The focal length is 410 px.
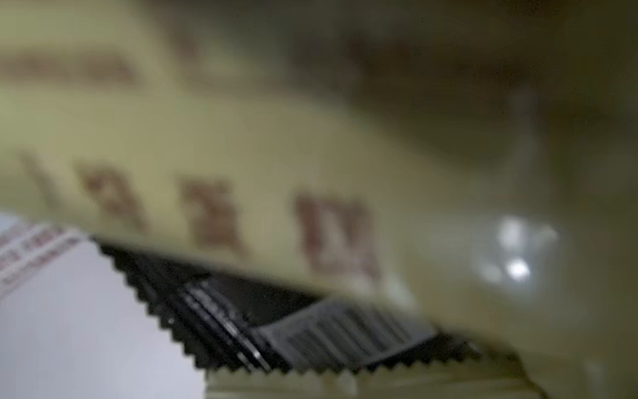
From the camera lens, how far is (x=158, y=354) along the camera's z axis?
0.295 feet

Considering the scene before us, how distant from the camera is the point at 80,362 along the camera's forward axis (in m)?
0.094

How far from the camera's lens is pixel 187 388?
9.2 centimetres

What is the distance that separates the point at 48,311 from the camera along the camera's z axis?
0.091 meters

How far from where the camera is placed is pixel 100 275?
8.6 cm

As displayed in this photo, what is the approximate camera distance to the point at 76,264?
8.6cm

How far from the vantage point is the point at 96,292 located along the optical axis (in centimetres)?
8.8
